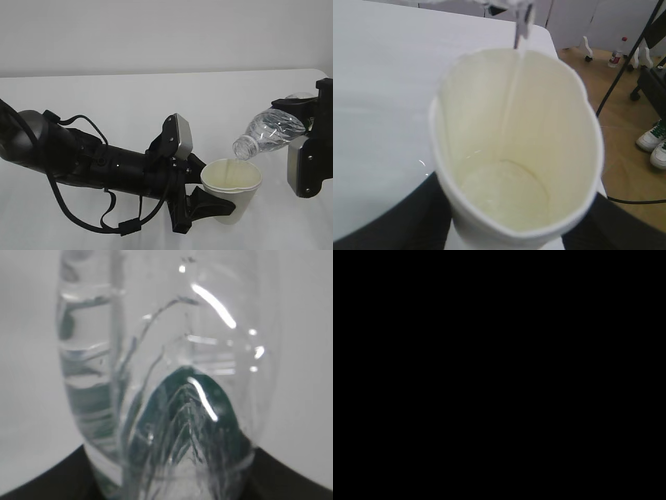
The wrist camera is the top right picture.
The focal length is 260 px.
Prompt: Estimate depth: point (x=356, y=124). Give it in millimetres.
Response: The camera is separated from point (x=356, y=124) by 253 millimetres.

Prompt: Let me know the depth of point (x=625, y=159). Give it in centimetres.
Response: The camera is separated from point (x=625, y=159) by 119.5 centimetres.

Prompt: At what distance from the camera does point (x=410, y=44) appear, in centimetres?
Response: Point (x=410, y=44) is at a depth of 38.0 centimetres.

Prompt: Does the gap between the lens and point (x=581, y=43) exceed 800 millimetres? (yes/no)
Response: Yes.

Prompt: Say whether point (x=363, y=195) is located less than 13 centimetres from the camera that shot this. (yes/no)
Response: No.

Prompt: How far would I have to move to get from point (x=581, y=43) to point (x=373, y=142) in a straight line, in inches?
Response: Measured point to point, point (x=581, y=43) and point (x=373, y=142) are 76.7 inches apart.

